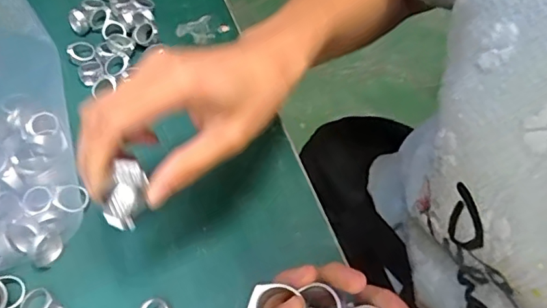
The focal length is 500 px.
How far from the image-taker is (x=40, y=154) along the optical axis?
35.2cm

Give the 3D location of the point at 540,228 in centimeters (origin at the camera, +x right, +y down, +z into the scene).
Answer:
(11.5, 3.2, 23.5)

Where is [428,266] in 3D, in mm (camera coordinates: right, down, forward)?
(100, 72, 344)

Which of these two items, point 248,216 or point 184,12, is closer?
point 248,216

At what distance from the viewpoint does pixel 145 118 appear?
0.238m

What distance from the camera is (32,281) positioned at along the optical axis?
0.314 metres

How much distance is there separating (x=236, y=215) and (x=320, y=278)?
0.106 m

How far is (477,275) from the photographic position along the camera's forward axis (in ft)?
0.972

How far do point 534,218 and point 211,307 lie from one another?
0.607ft

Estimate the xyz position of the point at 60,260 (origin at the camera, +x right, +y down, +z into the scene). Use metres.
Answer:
(-0.140, 0.070, 0.324)

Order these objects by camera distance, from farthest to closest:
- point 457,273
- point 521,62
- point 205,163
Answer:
point 457,273
point 205,163
point 521,62

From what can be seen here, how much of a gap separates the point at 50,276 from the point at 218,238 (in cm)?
11.1

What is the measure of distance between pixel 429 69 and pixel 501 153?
3.702ft

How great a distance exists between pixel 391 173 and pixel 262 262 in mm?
186

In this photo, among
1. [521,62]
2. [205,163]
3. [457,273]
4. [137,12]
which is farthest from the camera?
[137,12]

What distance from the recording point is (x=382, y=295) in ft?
0.851

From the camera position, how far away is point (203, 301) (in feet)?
1.045

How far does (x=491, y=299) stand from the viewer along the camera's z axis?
0.940 ft

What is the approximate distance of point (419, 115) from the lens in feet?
4.651

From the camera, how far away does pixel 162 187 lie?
25.5cm

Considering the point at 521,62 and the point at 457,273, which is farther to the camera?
the point at 457,273

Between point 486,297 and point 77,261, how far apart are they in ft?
0.809

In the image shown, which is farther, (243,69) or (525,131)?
(243,69)
